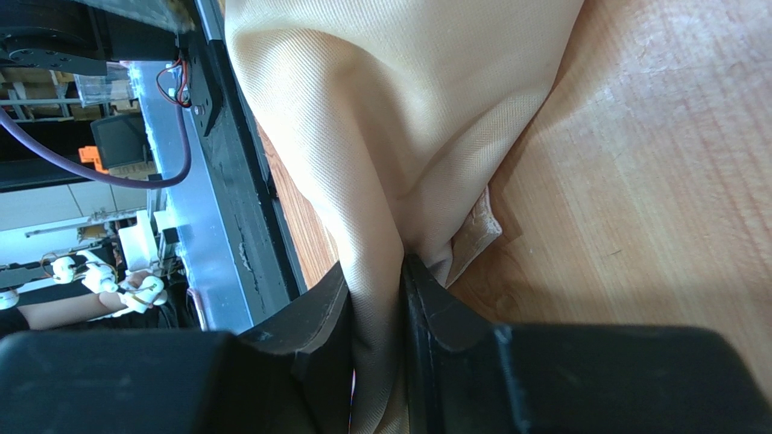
Along the direction of approach, how far does the cloth at pixel (x=395, y=86) lie ahead of the tips? Answer: 0.2 inches
